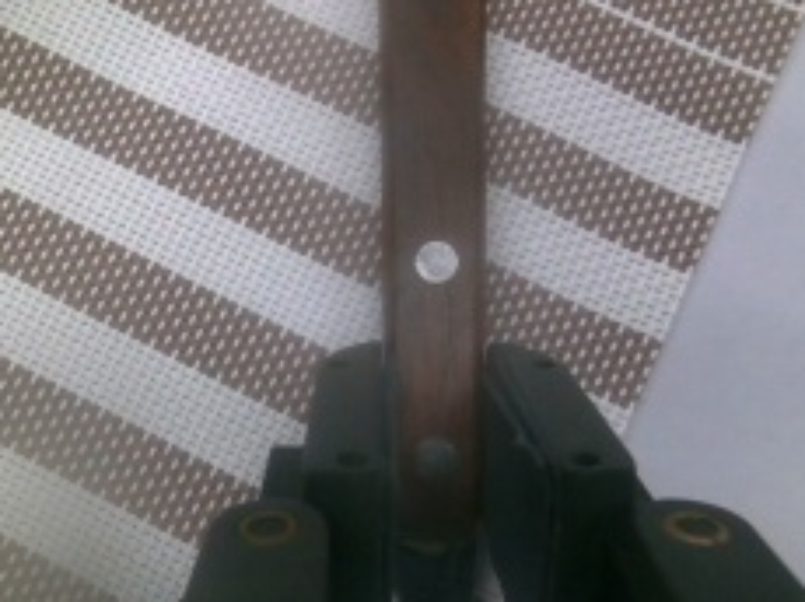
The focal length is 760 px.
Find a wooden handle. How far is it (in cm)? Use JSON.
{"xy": [446, 236], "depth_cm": 8.7}
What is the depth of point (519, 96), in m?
0.117
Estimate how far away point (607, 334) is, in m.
0.112
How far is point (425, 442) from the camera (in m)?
0.087
